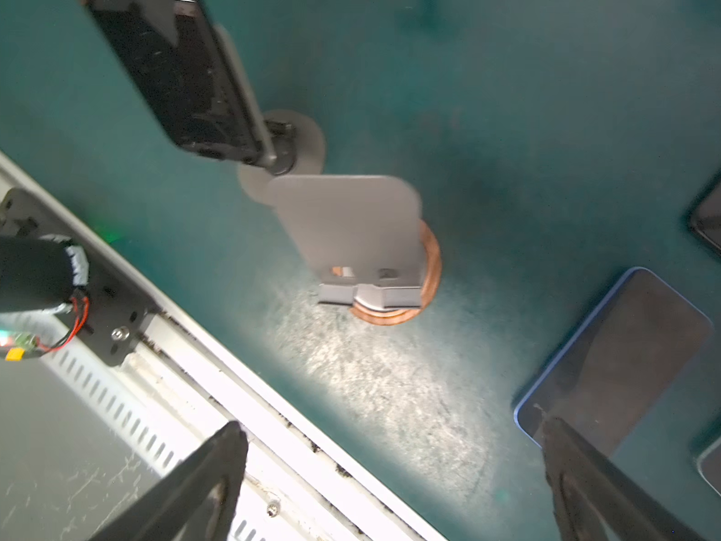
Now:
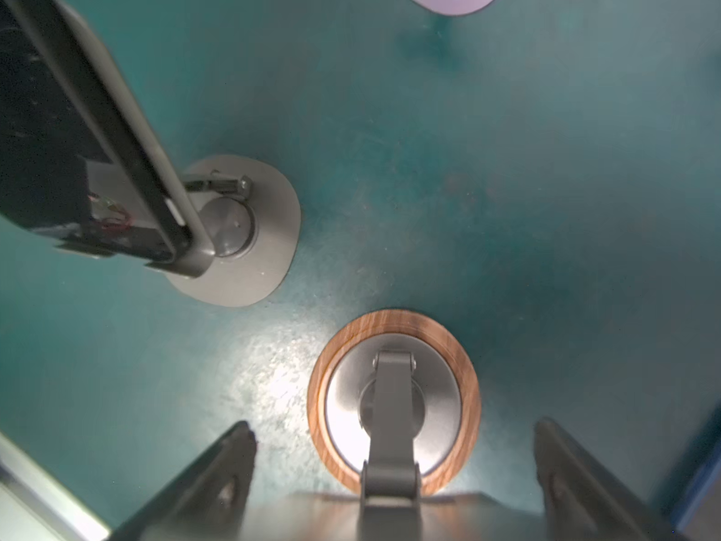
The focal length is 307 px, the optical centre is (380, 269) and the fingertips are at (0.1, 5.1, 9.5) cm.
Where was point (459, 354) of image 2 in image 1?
[427, 234]
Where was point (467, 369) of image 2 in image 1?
[431, 242]
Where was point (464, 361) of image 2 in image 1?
[430, 238]
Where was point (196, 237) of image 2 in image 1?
[265, 149]
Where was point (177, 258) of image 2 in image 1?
[256, 160]
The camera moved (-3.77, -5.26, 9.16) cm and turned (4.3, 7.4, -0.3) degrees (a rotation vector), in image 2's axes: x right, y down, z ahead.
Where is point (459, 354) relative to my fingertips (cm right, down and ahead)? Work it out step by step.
In image 1: (427, 234)
Lens distortion: small, but non-square pixels can throw off triangulation
Depth ≈ 16.7 cm
Right of the camera ≈ 4.3 cm
Down from the camera ≈ 4.3 cm
Offset = (right, down, depth) - fingertips = (4.3, 4.3, 16.7) - (0.1, 5.1, 9.5) = (4.2, -0.8, 7.2) cm
Would the fingertips close on that exact spot? no
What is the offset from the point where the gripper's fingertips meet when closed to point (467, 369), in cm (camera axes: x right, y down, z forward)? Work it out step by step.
In image 1: (431, 242)
Lens distortion: small, but non-square pixels can throw off triangulation
Depth ≈ 16.6 cm
Right of the camera ≈ 4.7 cm
Down from the camera ≈ 5.0 cm
Offset = (right, down, depth) - fingertips = (4.7, 5.0, 16.6) - (0.1, 5.1, 9.5) = (4.6, -0.1, 7.1) cm
Would the fingertips close on that exact spot? no
